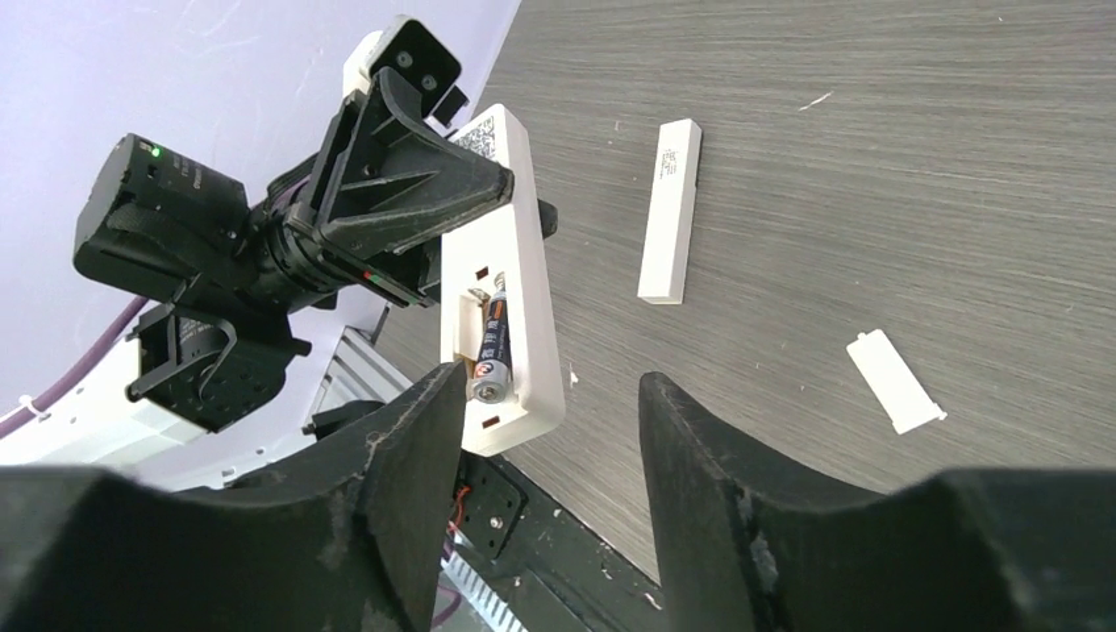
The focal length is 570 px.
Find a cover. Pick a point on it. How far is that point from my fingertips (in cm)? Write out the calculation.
Where the fingertips would meet: at (549, 382), depth ≈ 14.9 cm
Cover: at (895, 382), depth ≈ 34.4 cm
Forward = object depth - fingertip depth = 34.4 - 14.9 = 19.5 cm
Right of the fingertips ≈ 20.6 cm
Down from the fingertips ≈ 2.2 cm
Total distance = √(forward² + right² + down²) = √(19.5² + 20.6² + 2.2²) = 28.5 cm
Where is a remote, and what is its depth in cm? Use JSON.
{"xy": [527, 304], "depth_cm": 18.1}
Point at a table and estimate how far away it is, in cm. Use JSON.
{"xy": [921, 158], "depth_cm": 36.6}
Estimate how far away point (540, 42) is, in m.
0.659
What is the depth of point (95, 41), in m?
0.516
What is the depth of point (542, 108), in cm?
62.7
